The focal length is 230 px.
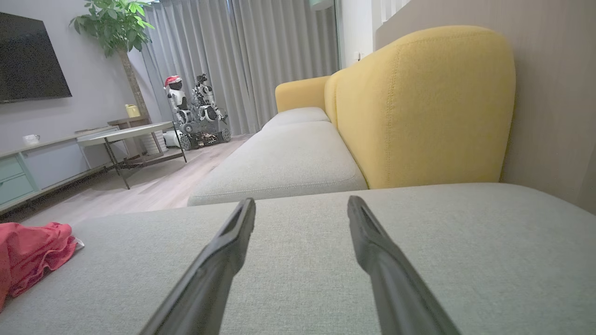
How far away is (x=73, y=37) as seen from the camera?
2.371 m

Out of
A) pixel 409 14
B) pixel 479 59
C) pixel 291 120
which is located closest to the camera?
pixel 479 59

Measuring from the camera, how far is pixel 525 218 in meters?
0.319

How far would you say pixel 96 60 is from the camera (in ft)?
8.687

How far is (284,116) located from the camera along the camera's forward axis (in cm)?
220.7

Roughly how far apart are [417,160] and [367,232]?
21.16 inches

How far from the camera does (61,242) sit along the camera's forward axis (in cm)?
39.3

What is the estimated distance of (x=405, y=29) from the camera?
109.7cm

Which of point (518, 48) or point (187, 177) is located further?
point (187, 177)

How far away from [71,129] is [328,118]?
8.702 feet

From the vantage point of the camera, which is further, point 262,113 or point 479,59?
point 262,113

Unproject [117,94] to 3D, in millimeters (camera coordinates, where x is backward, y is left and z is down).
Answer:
(-2938, 2373, -1199)

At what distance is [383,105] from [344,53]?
109.97 inches

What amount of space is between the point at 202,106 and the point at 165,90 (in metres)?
0.687

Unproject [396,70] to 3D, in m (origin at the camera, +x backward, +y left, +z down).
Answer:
(-0.502, -0.216, -0.256)

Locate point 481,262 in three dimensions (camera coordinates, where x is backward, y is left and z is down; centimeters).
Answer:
(-25.5, -20.8, 8.7)

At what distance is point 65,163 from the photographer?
194.1 centimetres

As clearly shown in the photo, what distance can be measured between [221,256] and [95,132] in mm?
3049

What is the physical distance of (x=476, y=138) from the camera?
51.7 cm

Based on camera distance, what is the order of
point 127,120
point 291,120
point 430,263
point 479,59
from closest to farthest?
point 430,263, point 479,59, point 291,120, point 127,120

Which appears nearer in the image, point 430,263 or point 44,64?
point 430,263

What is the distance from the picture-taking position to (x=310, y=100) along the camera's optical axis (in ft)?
9.083

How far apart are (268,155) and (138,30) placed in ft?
10.369
